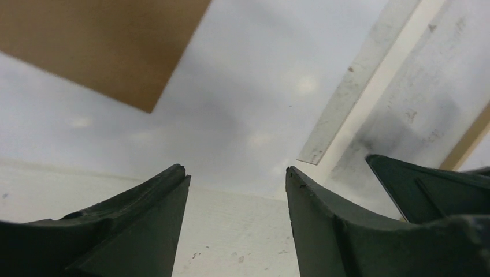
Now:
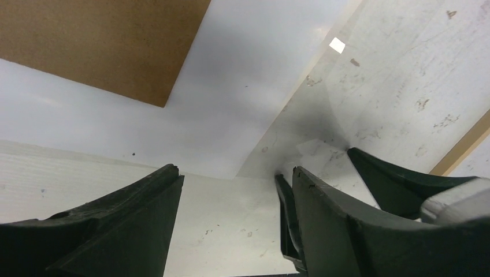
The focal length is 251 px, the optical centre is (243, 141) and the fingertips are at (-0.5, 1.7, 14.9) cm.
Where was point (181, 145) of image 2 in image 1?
[177, 156]
